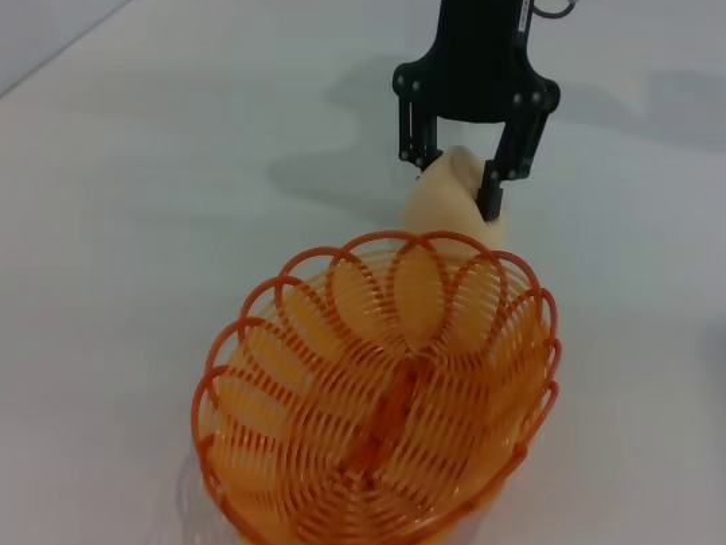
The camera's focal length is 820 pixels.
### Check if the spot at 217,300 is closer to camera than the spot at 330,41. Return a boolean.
true

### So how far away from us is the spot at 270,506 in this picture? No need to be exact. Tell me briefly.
I'd estimate 12 in.

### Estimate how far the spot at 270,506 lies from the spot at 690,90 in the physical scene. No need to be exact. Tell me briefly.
It comes to 18 in.

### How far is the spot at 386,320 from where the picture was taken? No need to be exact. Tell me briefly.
About 15 in from the camera.

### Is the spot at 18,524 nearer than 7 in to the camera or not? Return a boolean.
false

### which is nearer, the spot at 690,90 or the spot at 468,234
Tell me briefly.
Pretty sure it's the spot at 468,234.

